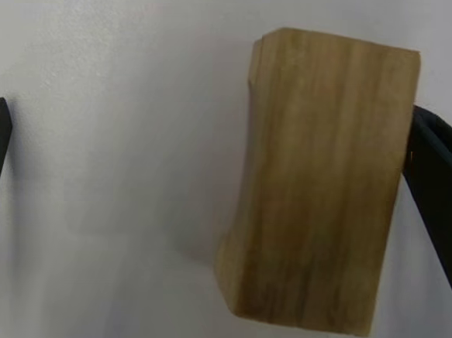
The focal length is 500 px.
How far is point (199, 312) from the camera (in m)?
0.122
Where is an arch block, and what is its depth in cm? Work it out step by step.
Location: (322, 179)
Edge pixels: (290, 327), (341, 36)
Span in pixels = sqrt((341 - 290)**2 + (327 - 36)**2) = 295 px
Real span ~ 5.8 cm
Depth = focal length * real span / span in pixels = 500 * 5.8 / 295 = 9.8 cm
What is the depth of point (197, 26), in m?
0.116
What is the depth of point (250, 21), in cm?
11.7
